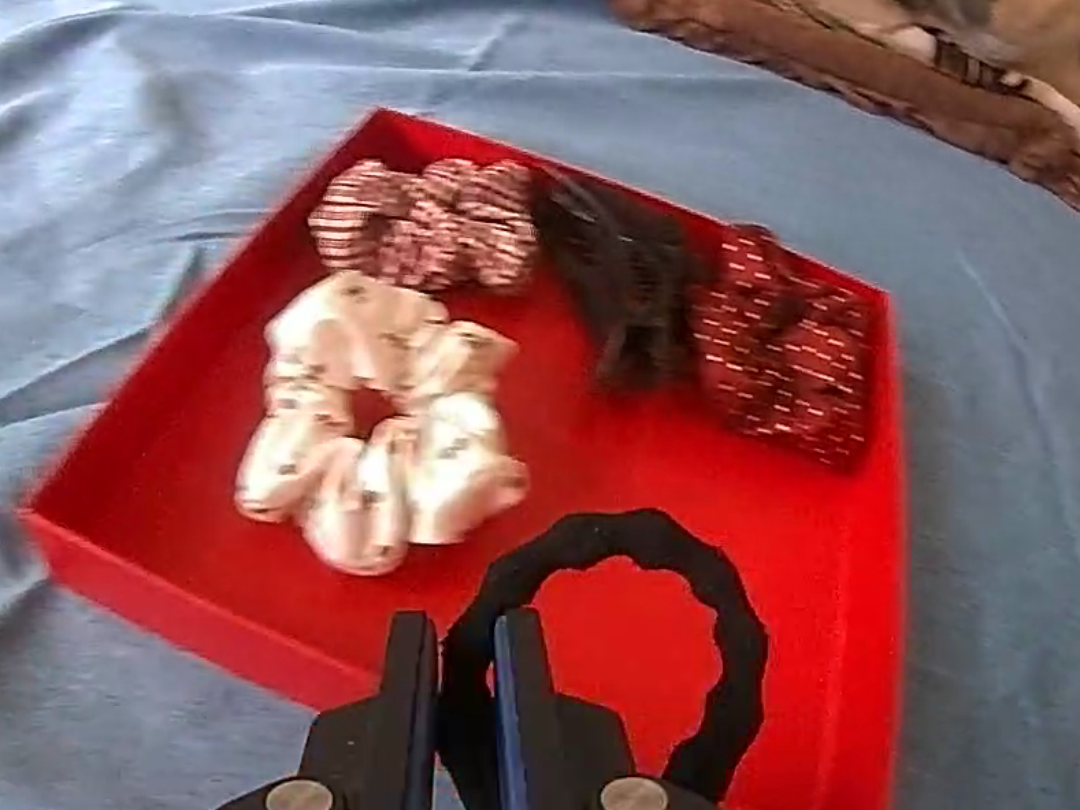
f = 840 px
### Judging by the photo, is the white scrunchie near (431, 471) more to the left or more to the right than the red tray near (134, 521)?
right

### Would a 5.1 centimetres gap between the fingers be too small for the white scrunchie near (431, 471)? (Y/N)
Y

